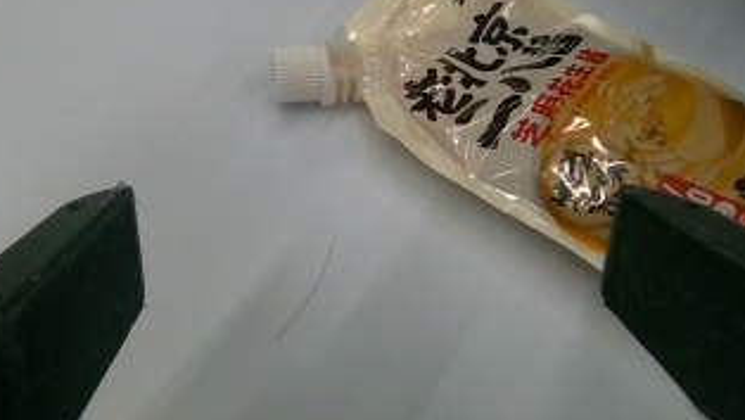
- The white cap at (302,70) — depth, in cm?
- 16.3 centimetres
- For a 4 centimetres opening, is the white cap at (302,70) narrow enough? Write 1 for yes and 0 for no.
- 1
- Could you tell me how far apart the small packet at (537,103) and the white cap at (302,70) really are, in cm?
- 7.1 centimetres
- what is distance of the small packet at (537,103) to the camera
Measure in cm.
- 14.8 centimetres
